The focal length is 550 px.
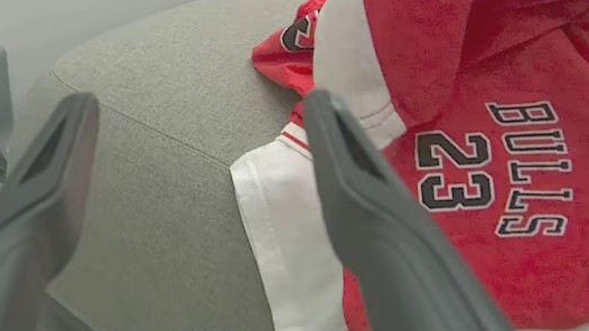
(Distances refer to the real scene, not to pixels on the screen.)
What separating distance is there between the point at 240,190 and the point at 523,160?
0.189 meters

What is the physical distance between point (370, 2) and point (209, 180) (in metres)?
0.226

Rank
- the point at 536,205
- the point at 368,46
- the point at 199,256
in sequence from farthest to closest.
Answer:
1. the point at 199,256
2. the point at 536,205
3. the point at 368,46

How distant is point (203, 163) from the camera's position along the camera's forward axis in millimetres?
406

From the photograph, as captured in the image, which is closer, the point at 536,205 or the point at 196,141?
the point at 536,205

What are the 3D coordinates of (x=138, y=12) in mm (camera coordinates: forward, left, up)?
(952, 284, 278)

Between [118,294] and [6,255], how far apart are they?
0.434 m

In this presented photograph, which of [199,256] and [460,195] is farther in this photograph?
[199,256]

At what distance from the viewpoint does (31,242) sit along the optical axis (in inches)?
2.95

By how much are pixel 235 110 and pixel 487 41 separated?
9.07 inches

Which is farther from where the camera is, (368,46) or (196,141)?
(196,141)

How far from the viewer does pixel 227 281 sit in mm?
401

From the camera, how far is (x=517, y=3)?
23.7 cm

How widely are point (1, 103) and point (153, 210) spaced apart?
0.478 meters

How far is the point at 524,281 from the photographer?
239mm

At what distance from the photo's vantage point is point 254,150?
0.393 meters

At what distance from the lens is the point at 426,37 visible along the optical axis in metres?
0.210

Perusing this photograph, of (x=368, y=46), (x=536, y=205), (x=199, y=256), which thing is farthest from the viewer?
(x=199, y=256)

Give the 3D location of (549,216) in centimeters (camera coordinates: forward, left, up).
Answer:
(24.1, -10.1, -1.9)

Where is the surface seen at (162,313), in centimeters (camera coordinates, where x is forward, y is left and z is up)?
(45.2, 10.5, -11.8)

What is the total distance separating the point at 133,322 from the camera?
0.481m

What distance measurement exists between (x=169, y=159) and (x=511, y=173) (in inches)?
9.86

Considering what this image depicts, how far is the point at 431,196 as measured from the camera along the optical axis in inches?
9.80
